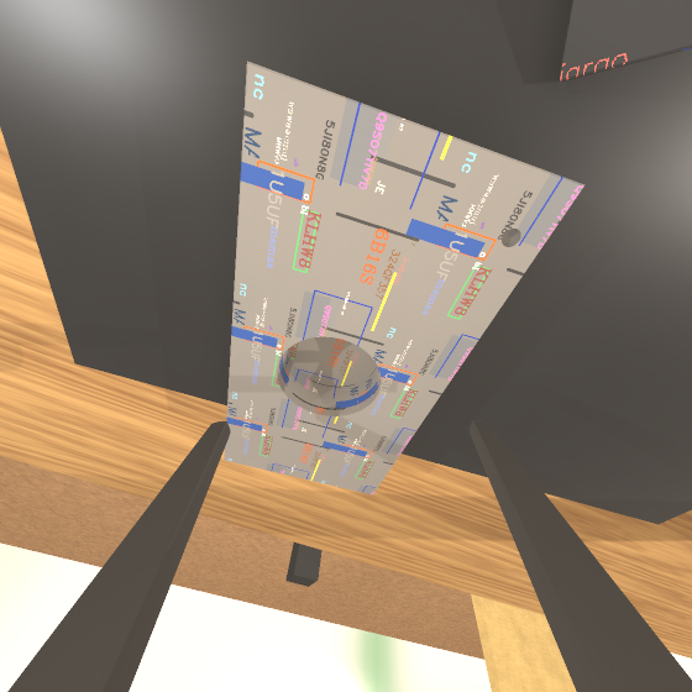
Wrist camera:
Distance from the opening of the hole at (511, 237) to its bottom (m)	0.004 m
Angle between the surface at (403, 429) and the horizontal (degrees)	0°
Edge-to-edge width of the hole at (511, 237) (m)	0.006 m
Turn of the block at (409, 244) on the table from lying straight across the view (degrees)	74°
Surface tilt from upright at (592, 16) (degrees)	49°
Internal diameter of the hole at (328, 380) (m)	0.053 m
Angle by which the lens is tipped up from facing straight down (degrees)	35°
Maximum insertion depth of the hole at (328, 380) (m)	0.024 m
